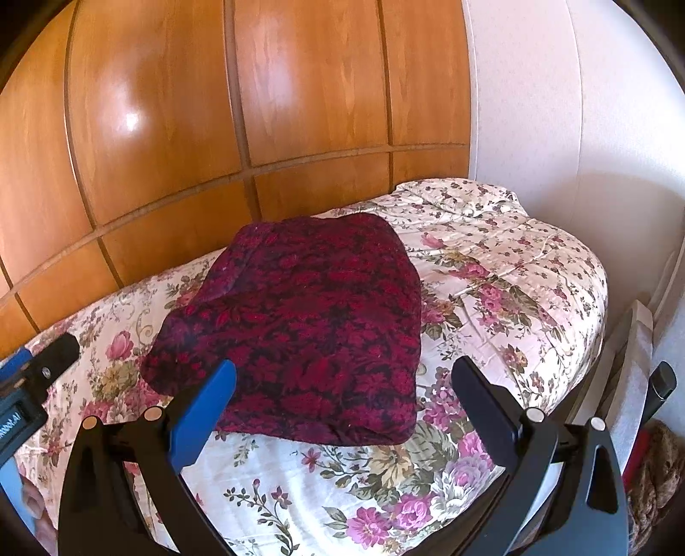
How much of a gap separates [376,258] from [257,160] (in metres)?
0.459

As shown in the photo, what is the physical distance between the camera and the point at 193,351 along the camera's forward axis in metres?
0.145

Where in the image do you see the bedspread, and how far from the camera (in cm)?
(505, 274), 36.4 cm

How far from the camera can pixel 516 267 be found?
37.9cm

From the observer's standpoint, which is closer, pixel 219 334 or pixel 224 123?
pixel 219 334

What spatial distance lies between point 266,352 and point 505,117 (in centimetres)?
100.9

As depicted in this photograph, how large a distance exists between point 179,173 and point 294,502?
59.3 centimetres

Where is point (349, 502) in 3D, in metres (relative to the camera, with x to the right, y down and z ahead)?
(0.007, 0.162, 0.148)

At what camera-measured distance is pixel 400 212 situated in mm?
598

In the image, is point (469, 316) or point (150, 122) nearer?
point (469, 316)

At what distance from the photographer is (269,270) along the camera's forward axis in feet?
0.702

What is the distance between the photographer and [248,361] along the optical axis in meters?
0.146

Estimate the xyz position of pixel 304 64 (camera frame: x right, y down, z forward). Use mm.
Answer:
(-81, -517, 446)

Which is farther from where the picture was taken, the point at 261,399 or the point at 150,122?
the point at 150,122

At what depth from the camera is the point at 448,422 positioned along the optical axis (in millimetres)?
193

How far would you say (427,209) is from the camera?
23.85 inches

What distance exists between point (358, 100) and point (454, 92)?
41.2cm

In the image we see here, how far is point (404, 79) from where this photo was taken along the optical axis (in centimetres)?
57.1
